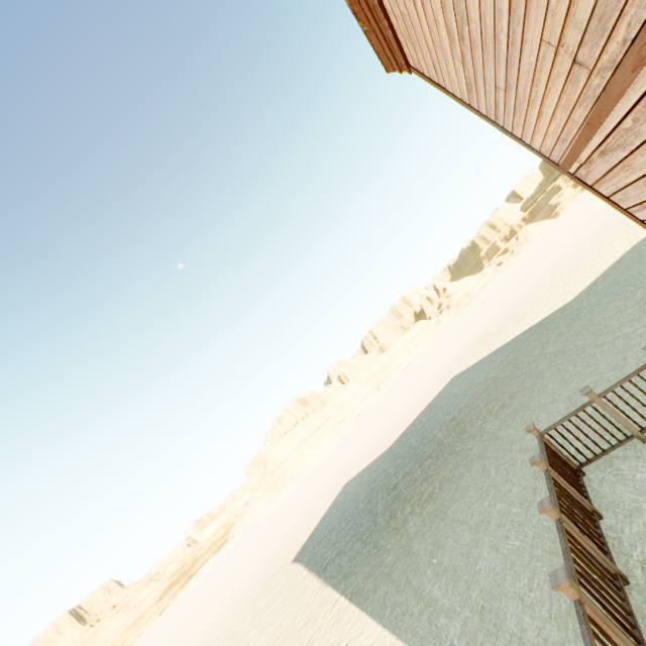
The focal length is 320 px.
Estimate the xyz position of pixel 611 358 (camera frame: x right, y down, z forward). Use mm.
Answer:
(6625, 824, 7426)

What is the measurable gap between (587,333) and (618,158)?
8.04m

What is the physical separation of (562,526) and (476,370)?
1513cm

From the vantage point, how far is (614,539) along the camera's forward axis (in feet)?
13.0

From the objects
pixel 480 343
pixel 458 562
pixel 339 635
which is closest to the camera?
pixel 458 562

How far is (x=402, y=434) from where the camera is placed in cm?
1984

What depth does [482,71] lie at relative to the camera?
12.7 ft

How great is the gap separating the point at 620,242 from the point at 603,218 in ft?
45.5

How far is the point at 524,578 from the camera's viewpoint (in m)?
4.52

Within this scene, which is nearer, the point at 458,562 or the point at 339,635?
the point at 458,562

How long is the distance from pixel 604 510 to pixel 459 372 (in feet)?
57.4

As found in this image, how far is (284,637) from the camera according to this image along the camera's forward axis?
31.0ft

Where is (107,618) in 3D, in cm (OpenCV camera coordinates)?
(-4925, 6747, 7381)

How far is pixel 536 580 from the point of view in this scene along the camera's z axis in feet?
14.3

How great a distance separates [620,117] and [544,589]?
5.41 metres

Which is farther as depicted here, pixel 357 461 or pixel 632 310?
pixel 357 461

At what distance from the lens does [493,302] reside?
142 ft

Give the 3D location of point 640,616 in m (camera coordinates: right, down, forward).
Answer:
(3.08, 2.85, 3.13)

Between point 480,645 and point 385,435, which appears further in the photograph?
point 385,435

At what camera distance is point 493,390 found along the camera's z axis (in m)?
12.6

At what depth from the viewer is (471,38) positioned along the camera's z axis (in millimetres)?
3426

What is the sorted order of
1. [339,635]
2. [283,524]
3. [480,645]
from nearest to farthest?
[480,645] → [339,635] → [283,524]

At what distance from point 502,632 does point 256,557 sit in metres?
28.7
